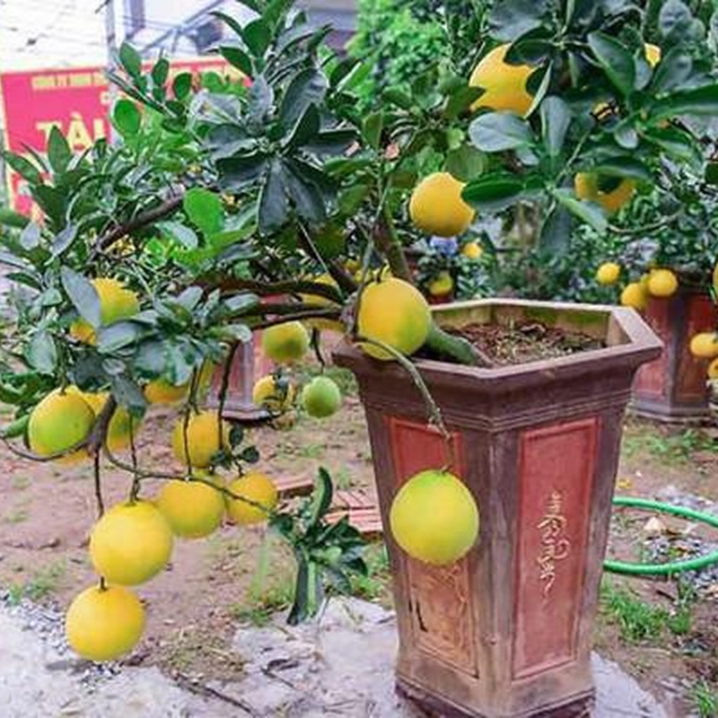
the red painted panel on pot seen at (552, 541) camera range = 82.1 inches
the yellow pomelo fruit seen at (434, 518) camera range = 67.5 inches
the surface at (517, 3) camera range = 61.6 inches
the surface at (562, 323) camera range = 92.6 inches
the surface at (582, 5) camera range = 60.5 inches
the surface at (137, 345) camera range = 65.4 inches
